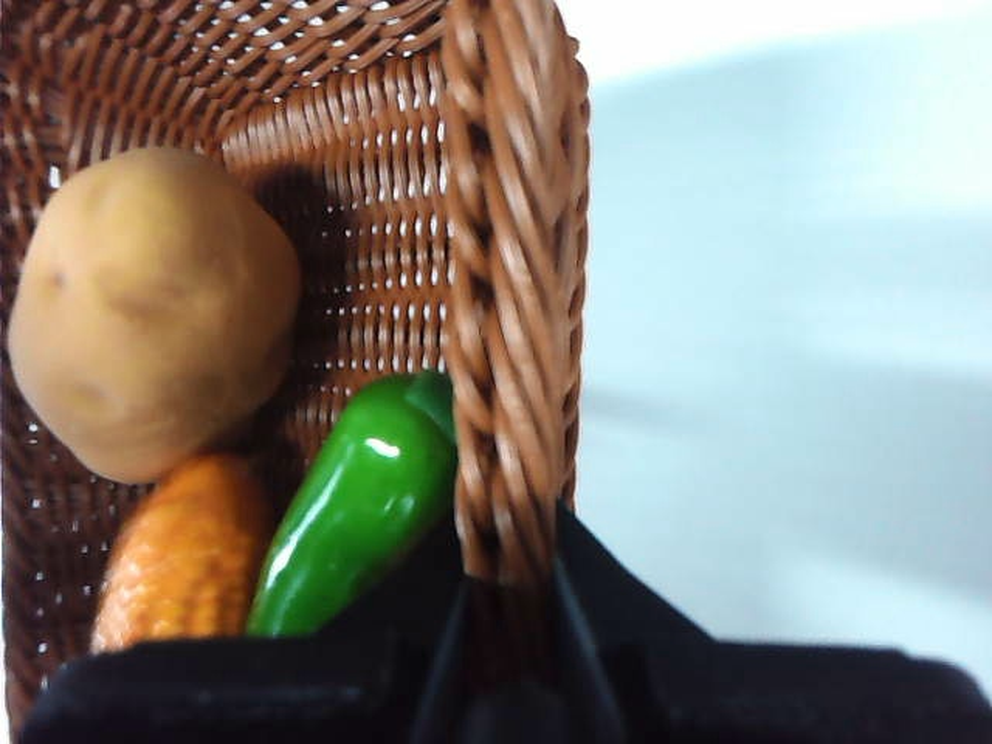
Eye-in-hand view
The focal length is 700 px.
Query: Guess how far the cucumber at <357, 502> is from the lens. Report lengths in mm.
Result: roughly 133 mm
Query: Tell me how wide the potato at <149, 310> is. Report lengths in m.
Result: roughly 0.076 m
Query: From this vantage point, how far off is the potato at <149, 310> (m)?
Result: roughly 0.169 m
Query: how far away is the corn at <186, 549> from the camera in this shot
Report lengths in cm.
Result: roughly 17.0 cm
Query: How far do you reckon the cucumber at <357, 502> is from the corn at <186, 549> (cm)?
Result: roughly 6.4 cm
